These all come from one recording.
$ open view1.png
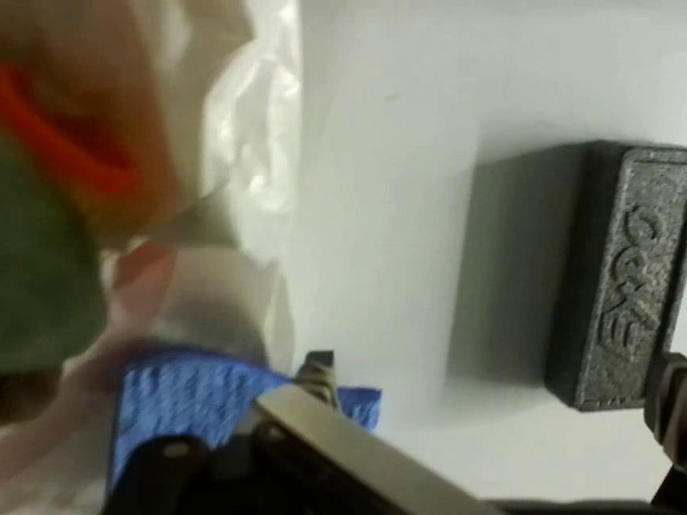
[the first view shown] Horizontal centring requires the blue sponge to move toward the right.
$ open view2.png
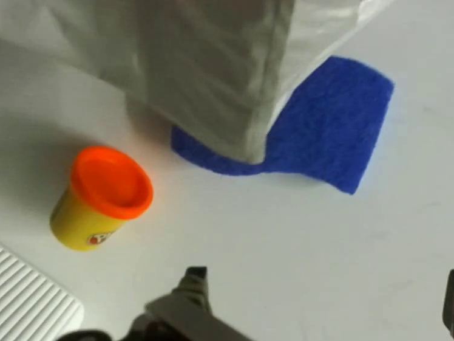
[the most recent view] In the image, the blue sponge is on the right.
